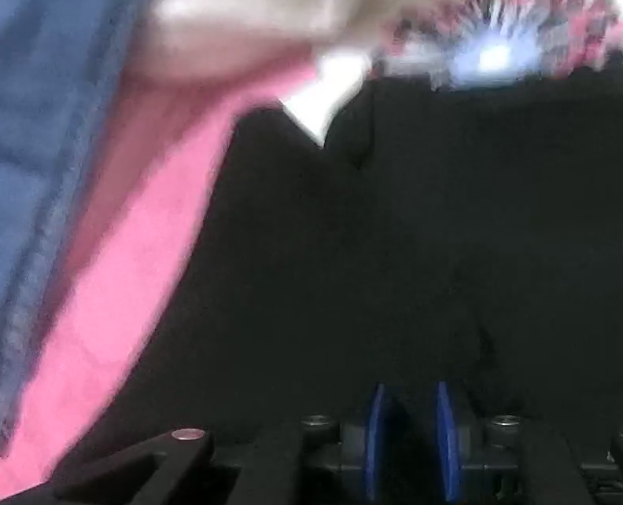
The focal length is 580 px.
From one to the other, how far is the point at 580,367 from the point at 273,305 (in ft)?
0.36

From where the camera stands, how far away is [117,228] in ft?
1.06

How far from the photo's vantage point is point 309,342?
0.667 ft

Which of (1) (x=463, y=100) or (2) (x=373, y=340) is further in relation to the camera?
(1) (x=463, y=100)

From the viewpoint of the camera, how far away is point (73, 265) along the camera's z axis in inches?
12.51

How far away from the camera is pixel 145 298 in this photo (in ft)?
0.91

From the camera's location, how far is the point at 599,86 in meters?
0.20

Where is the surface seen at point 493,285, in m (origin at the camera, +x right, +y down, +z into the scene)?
(0.057, 0.010, 0.181)

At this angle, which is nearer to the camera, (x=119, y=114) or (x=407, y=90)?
(x=407, y=90)

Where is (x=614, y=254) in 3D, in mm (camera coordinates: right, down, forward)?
(91, 1, 163)

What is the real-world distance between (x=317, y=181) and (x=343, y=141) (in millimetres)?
23

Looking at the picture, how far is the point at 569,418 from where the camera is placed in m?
0.15

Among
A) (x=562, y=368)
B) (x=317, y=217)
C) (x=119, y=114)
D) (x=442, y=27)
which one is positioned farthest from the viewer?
(x=119, y=114)

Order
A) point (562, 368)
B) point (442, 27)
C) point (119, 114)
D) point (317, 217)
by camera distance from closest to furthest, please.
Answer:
1. point (562, 368)
2. point (317, 217)
3. point (442, 27)
4. point (119, 114)

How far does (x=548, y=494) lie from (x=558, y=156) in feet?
0.50

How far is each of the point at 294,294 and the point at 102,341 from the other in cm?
12.0

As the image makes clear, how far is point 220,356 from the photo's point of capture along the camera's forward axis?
0.712 feet

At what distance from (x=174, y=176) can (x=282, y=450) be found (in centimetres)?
25.5

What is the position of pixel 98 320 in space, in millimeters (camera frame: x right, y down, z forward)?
(-110, 34, 290)

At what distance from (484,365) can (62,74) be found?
259mm

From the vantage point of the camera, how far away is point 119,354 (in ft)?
0.88

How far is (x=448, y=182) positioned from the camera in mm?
210

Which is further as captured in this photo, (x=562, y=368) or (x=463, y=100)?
(x=463, y=100)
